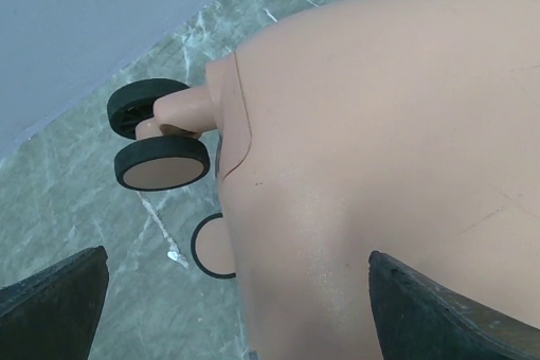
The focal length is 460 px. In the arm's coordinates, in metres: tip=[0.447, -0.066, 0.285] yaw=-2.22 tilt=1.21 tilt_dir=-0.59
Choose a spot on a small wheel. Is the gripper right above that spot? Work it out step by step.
Small wheel: pixel (131, 102)
Spot straight below the gripper: (260, 285)
Offset right in the picture ≈ -0.073 m
Offset up in the picture ≈ 0.101 m
Picture right, in the arm's axes = (cos(yaw), sin(yaw)) = (cos(-2.22), sin(-2.22)) = (-0.605, -0.797)
Picture up, in the arm's axes = (-sin(yaw), cos(yaw)) = (0.797, -0.605)
Move = offset right × picture right + offset up × picture up = -0.073 × (-0.605, -0.797) + 0.101 × (0.797, -0.605) = (0.125, -0.003) m
Goal = tip + move = (0.447, -0.066) + (0.125, -0.003) = (0.572, -0.069) m
Length of the move = √(0.125² + (-0.003)²) = 0.125 m
Lined up (within 0.02 m)? 0.125 ≥ 0.02, so no
